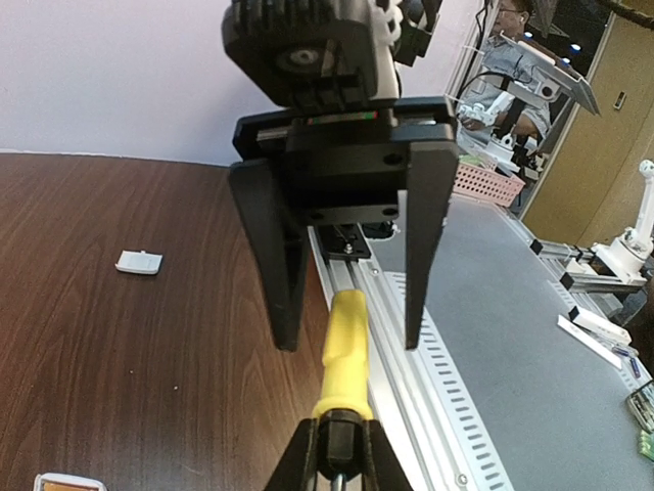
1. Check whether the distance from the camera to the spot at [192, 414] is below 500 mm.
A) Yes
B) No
A
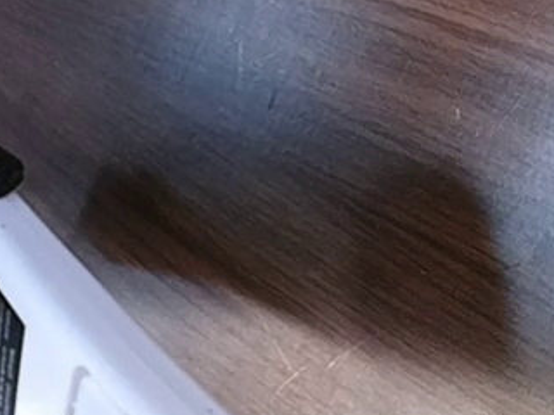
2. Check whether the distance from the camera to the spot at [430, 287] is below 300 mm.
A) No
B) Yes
B
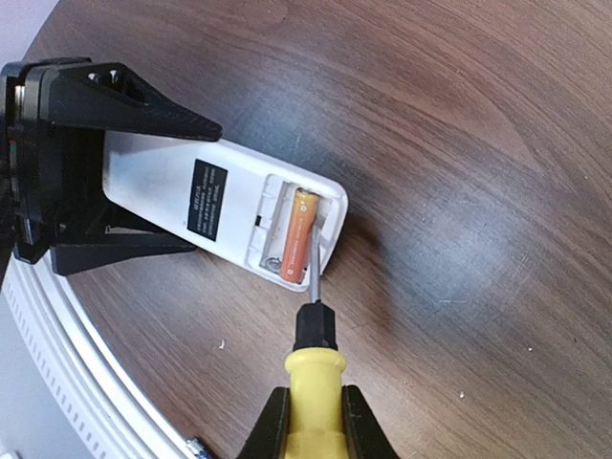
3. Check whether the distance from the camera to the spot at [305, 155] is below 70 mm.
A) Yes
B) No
B
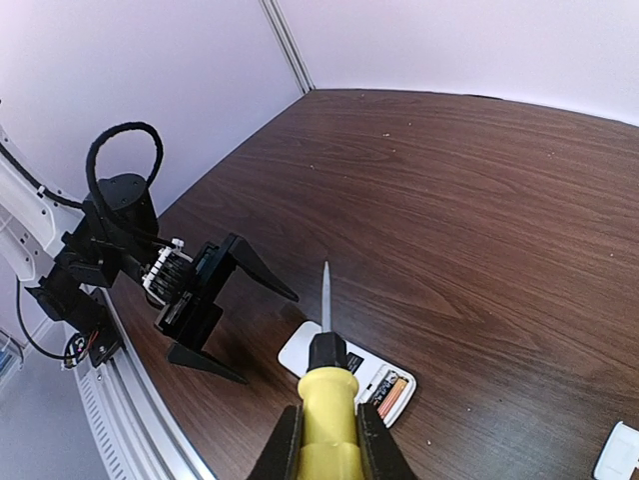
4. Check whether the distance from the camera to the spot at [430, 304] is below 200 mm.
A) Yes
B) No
B
